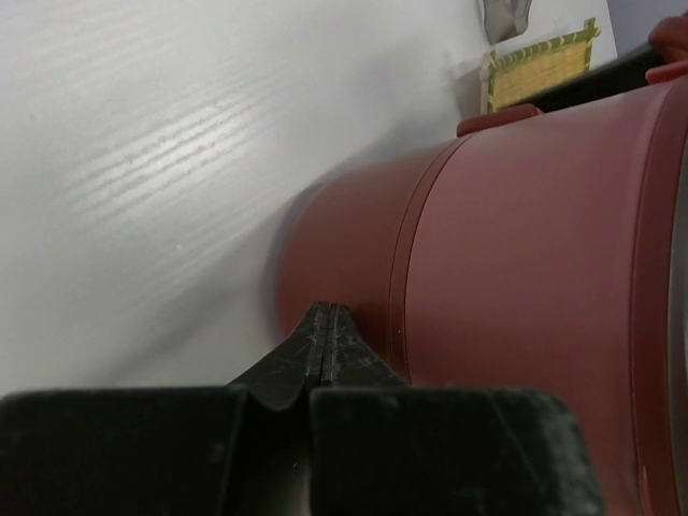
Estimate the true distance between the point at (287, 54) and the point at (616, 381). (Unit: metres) Just about 0.204 metres.
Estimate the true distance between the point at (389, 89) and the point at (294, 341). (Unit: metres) Just about 0.209 metres.
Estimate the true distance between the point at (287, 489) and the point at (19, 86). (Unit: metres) Just about 0.165 metres.
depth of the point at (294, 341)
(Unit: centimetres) 10.4 centimetres, roughly.
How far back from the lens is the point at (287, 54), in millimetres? Roughly 215 millimetres from the viewpoint.
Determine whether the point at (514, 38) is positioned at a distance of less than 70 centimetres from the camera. Yes.
